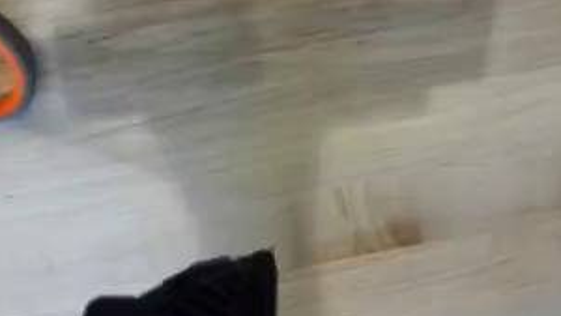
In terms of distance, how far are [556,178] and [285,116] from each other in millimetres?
159

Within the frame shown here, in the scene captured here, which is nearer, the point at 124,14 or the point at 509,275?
the point at 124,14

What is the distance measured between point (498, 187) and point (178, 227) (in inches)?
6.71

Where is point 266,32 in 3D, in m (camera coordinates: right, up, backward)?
(-0.006, 0.054, -0.300)

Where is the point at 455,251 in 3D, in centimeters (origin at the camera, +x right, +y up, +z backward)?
(9.8, -5.2, -37.8)

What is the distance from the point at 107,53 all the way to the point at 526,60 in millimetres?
196

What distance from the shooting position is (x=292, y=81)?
0.313 metres

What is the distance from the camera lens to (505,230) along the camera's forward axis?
37.9cm

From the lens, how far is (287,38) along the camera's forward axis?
0.304 m

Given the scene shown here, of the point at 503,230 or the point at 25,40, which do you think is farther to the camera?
the point at 503,230

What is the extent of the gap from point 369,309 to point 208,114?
0.153 meters

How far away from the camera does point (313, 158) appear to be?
1.091ft

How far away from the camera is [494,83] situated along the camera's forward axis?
0.336m

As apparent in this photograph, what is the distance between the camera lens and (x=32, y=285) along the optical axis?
0.329 m

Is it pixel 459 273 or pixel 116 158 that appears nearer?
pixel 116 158

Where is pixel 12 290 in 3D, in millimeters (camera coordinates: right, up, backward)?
(-131, -65, -328)

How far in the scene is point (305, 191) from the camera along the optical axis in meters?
0.340

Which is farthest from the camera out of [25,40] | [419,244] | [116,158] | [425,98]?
[419,244]

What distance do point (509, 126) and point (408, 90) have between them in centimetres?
6.2

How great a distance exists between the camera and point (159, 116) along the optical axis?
30.7 cm

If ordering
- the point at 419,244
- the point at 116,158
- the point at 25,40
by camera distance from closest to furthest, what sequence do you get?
the point at 25,40
the point at 116,158
the point at 419,244

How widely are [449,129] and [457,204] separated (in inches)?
1.78

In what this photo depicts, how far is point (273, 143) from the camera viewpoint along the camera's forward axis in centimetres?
32.5
